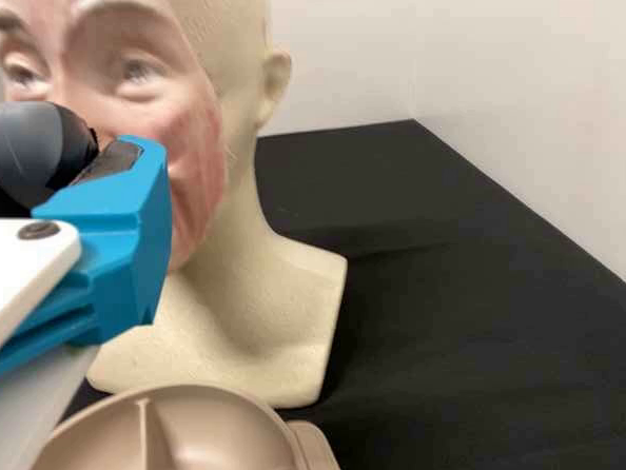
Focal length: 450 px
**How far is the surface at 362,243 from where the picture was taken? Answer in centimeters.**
Looks like 52.6cm.

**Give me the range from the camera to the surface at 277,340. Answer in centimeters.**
It's roughly 33.9cm from the lens.

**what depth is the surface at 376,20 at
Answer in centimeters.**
About 83.6cm from the camera.

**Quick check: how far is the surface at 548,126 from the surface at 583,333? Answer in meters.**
Around 0.241m, point to point.

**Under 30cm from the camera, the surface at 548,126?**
no

